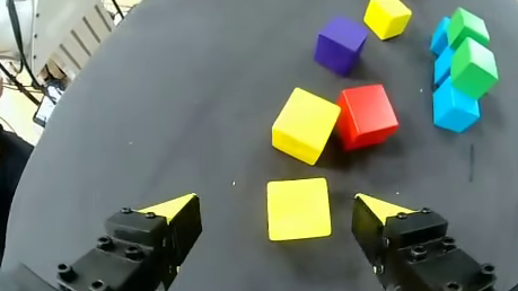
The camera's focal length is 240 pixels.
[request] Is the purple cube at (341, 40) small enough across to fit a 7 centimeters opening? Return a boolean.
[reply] true
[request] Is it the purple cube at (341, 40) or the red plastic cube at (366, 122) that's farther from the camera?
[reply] purple cube
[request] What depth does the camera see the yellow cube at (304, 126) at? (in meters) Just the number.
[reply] 0.127
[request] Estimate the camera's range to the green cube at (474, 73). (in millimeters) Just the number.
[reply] 127
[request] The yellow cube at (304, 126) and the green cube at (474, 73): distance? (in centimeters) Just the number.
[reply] 12.8
